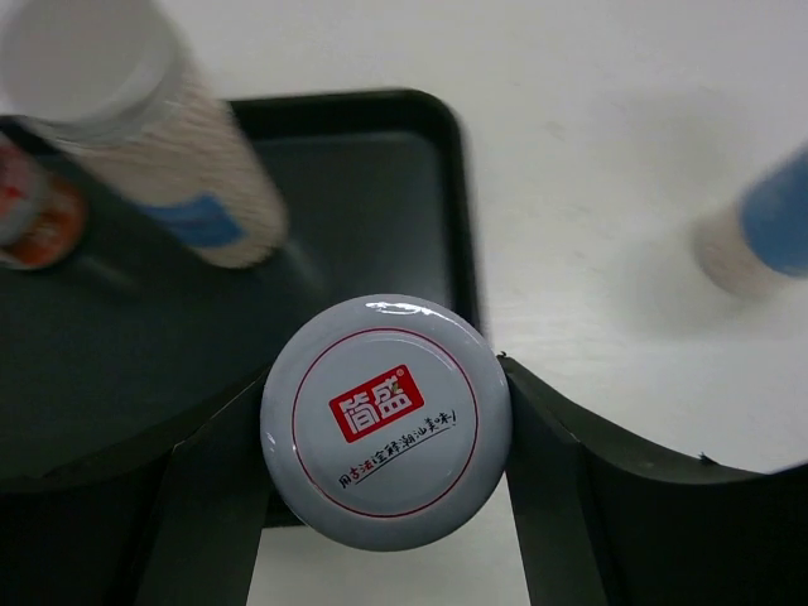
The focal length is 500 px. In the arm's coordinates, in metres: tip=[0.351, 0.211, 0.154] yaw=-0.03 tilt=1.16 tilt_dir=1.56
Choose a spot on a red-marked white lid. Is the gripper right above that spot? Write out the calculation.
Red-marked white lid: at (385, 410)
Going straight down, the gripper lands at: (389, 371)
Gap right in the picture ≈ 0.002 m
Gap up in the picture ≈ -0.015 m
Picture right, in the arm's axes = (cos(yaw), sin(yaw)) = (cos(-0.03), sin(-0.03)) = (1.000, -0.030)
Picture up, in the arm's axes = (-sin(yaw), cos(yaw)) = (0.030, 1.000)
Move = gap right × picture right + gap up × picture up = 0.002 × (1.000, -0.030) + (-0.015) × (0.030, 1.000) = (0.002, -0.015) m
New position = tip + move = (0.351, 0.211) + (0.002, -0.015) = (0.353, 0.196) m
Distance to move = √(0.002² + (-0.015)²) = 0.015 m
Lined up (within 0.02 m)? 0.015 < 0.02, so yes
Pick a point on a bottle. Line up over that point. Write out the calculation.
Bottle: at (107, 82)
Going straight down, the gripper lands at: (389, 371)
Gap right in the picture ≈ -0.086 m
Gap up in the picture ≈ 0.089 m
Picture right, in the arm's axes = (cos(yaw), sin(yaw)) = (cos(-0.03), sin(-0.03)) = (1.000, -0.030)
Picture up, in the arm's axes = (-sin(yaw), cos(yaw)) = (0.030, 1.000)
Move = gap right × picture right + gap up × picture up = -0.086 × (1.000, -0.030) + 0.089 × (0.030, 1.000) = (-0.083, 0.092) m
New position = tip + move = (0.351, 0.211) + (-0.083, 0.092) = (0.268, 0.303) m
Distance to move = √((-0.083)² + 0.092²) = 0.124 m
Lined up before moving (within 0.02 m)? 0.124 ≥ 0.02, so no
